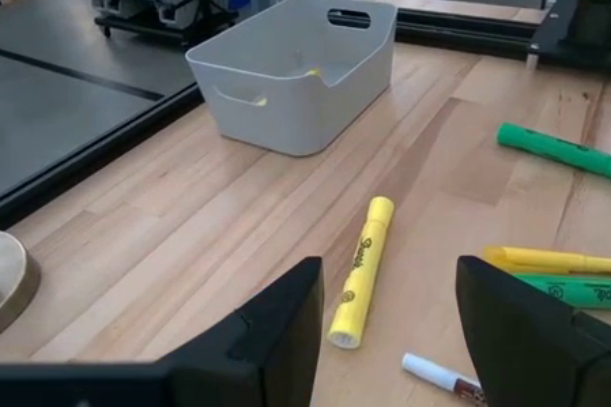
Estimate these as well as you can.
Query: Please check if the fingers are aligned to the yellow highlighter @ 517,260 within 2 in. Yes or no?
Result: No.
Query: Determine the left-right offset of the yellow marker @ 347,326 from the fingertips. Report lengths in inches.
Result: Left 0.5 in.
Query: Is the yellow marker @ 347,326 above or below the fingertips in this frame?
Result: Below.
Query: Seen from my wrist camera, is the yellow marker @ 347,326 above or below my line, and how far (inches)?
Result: Down 3.7 in.
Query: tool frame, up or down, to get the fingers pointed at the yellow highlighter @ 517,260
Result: Down.
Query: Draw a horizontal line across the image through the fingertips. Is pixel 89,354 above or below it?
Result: Below.
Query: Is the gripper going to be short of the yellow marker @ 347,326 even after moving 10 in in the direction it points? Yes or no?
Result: No.
